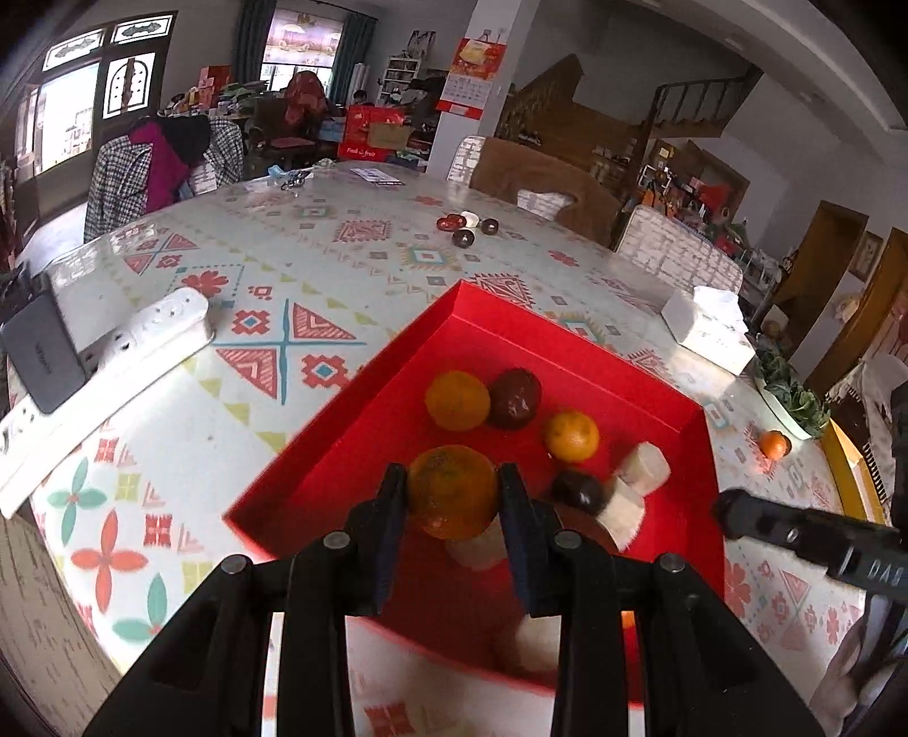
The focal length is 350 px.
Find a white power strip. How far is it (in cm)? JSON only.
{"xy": [168, 331], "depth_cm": 16.6}
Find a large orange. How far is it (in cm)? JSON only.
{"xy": [452, 482], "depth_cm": 10.7}
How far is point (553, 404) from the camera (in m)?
0.243
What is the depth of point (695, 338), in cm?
38.3
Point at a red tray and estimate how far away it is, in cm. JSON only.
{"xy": [449, 610], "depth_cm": 12.9}
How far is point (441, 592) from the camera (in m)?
0.135
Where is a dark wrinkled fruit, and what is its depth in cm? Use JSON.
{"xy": [515, 392], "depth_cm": 20.1}
